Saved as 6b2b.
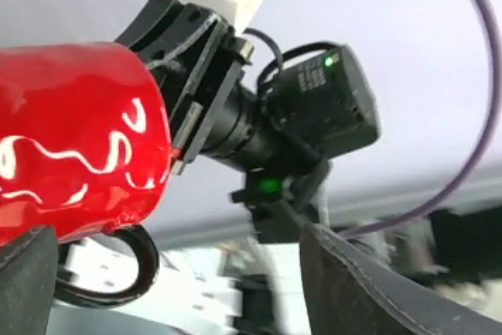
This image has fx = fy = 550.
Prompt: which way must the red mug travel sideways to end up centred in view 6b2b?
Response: right

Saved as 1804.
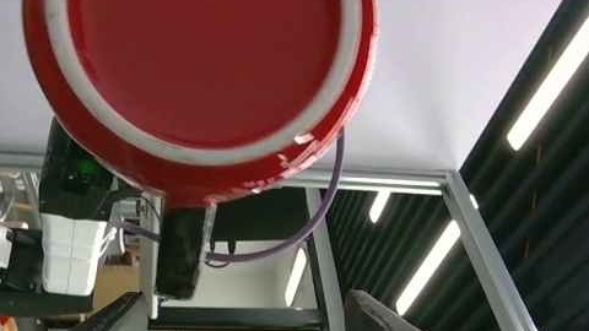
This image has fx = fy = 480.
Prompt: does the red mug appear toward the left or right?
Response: left

